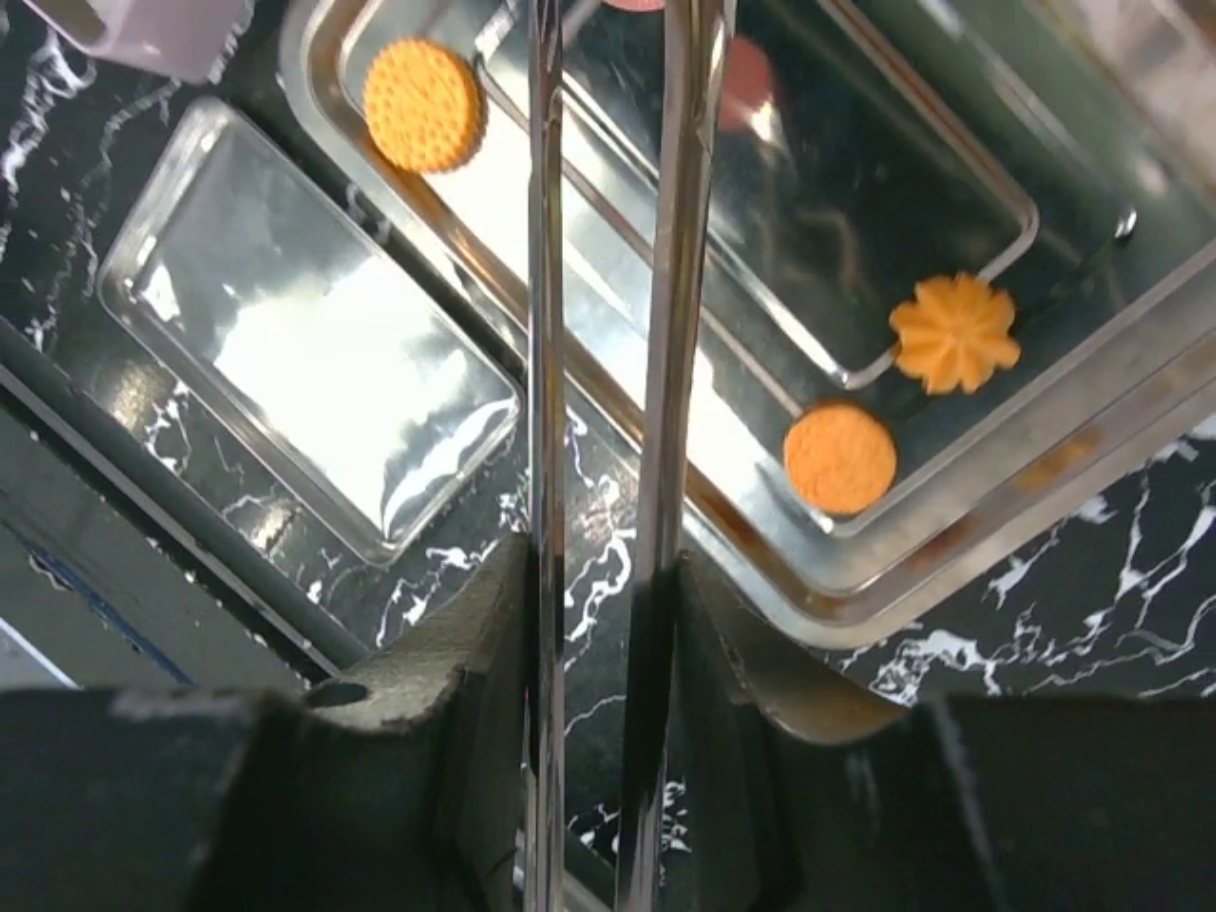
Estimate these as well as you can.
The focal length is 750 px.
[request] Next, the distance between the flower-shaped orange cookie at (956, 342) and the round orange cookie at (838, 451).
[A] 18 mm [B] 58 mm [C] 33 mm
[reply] B
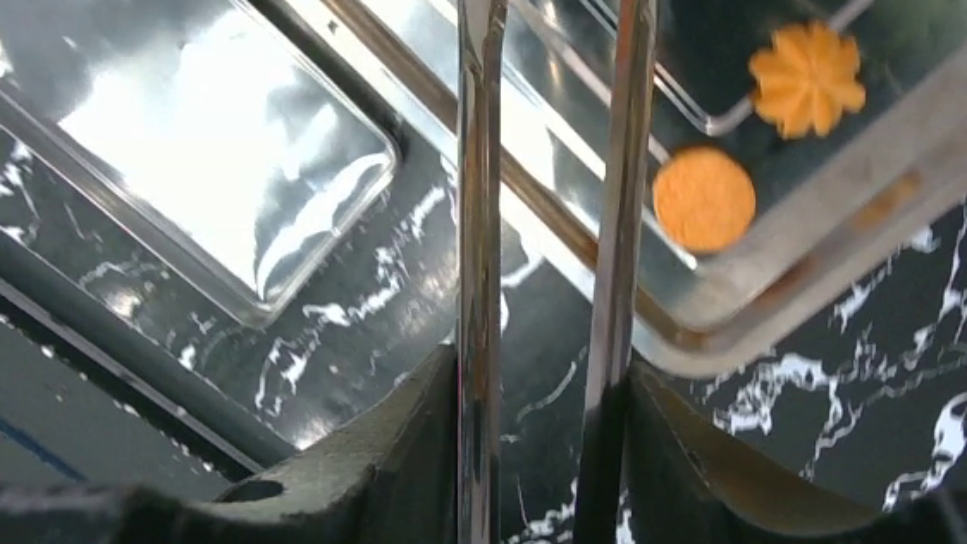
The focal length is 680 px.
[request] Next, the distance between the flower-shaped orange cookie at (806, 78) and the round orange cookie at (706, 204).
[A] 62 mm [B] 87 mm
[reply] A
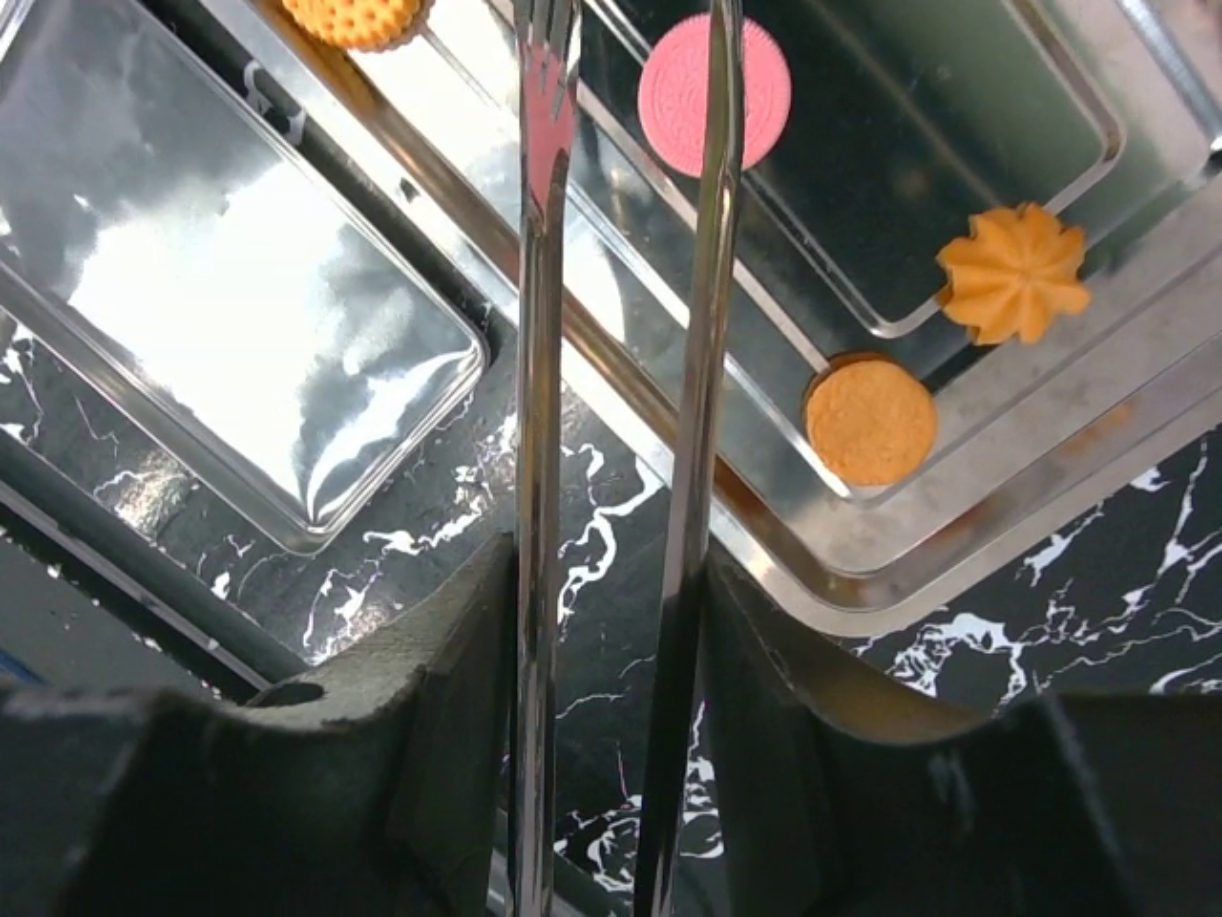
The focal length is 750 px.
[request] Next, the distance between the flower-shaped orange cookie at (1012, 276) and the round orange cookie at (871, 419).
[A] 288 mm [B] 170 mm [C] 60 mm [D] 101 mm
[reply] C
